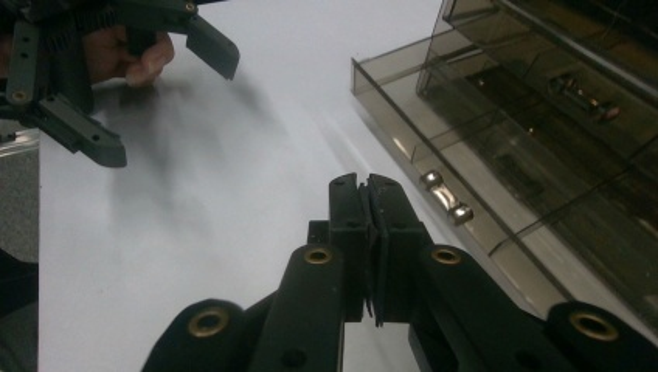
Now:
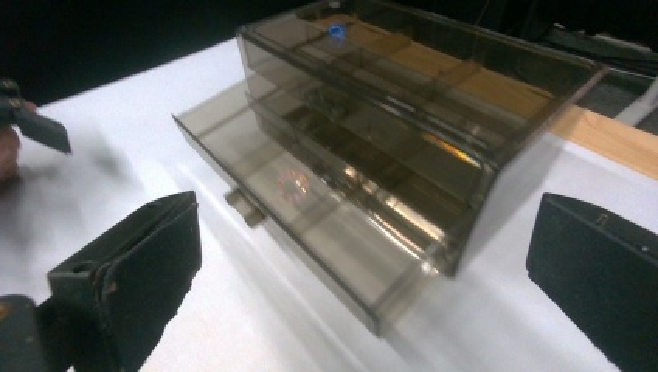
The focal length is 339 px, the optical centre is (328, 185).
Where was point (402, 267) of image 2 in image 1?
hidden
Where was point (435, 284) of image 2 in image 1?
hidden
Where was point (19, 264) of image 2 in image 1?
[159, 188]
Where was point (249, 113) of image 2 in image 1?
[417, 74]
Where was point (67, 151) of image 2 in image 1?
[229, 75]
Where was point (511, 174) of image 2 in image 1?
out of view
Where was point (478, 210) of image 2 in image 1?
out of view
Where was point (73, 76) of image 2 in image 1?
out of view
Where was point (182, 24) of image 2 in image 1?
out of view
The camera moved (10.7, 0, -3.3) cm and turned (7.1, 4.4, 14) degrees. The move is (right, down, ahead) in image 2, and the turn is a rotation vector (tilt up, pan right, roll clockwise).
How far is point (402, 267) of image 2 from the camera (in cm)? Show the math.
In image 1: hidden, so can't triangulate
Depth ≈ 23.6 cm
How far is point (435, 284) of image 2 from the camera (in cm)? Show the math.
In image 1: hidden, so can't triangulate
Depth ≈ 22.6 cm
